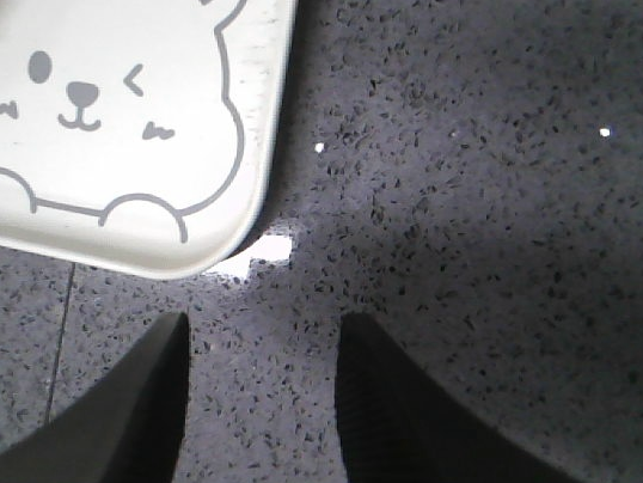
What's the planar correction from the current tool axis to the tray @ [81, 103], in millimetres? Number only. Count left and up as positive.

+60, +33

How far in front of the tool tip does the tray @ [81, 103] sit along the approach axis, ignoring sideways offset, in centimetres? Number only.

9.4

